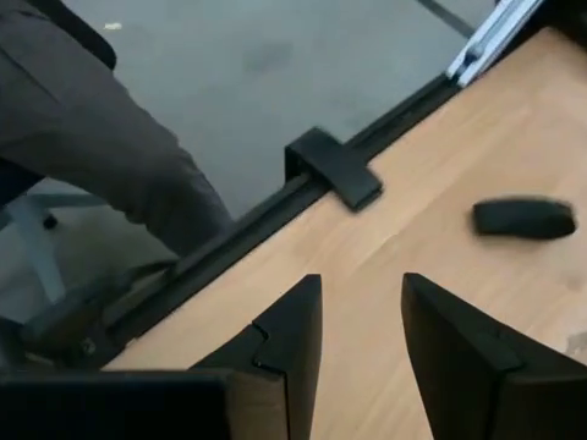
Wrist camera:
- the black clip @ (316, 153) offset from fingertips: Left by 1.5 cm, then up by 1.1 cm, then forward by 13.6 cm
